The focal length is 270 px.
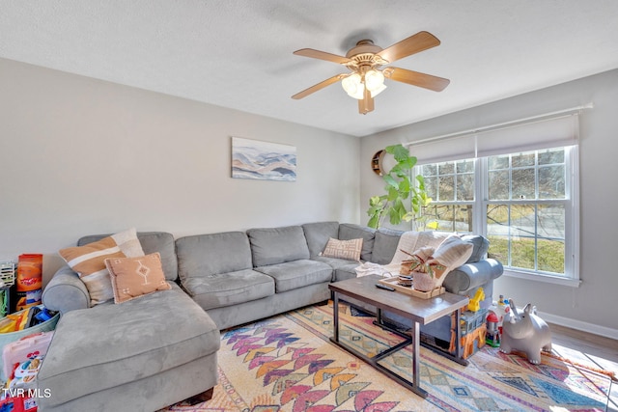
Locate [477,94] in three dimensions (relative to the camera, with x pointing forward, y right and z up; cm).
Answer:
(288, 179, 119)

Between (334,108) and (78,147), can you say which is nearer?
(78,147)

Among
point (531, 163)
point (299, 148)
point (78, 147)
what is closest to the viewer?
point (78, 147)

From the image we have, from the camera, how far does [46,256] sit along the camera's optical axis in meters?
2.33

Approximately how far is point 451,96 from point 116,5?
2990 mm

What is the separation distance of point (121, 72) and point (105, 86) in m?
0.32

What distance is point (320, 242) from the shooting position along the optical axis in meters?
3.76

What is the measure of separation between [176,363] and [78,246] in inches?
61.2

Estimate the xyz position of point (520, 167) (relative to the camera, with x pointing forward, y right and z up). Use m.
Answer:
(2.99, 2.33, 0.43)

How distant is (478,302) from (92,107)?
3789 mm

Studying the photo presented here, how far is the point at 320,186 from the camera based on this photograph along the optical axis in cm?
423

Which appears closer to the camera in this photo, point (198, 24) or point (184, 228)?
point (198, 24)

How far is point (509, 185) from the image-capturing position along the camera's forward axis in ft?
10.1

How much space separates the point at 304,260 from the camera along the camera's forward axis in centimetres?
341

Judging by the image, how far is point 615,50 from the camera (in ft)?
6.83

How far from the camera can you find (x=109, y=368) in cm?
132

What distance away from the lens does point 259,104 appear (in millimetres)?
3170

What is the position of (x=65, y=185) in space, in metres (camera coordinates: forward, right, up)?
(2.41, -2.16, 0.18)

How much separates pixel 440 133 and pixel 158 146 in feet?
11.3

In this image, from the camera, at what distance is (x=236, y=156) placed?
335 centimetres

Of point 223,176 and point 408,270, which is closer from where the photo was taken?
point 408,270

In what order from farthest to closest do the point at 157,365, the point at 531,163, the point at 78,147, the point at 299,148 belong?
1. the point at 299,148
2. the point at 531,163
3. the point at 78,147
4. the point at 157,365

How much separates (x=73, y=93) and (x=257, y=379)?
2.87 meters
